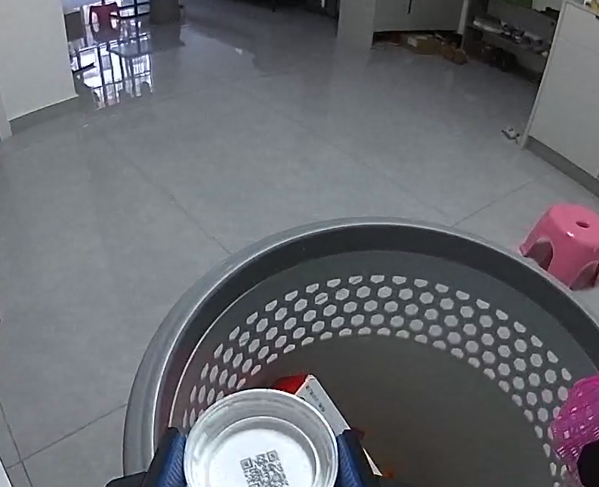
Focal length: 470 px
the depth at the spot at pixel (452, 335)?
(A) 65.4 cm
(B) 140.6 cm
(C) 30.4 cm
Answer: C
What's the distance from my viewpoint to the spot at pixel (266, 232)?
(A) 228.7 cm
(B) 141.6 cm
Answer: B
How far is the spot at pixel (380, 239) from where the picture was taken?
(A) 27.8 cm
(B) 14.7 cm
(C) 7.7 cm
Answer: A
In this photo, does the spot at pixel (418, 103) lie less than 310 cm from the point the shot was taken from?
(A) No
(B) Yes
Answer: B
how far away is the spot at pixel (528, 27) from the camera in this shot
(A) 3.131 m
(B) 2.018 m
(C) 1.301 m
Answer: A
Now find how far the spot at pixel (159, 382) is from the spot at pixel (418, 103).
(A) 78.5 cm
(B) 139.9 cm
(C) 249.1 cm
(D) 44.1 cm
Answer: C
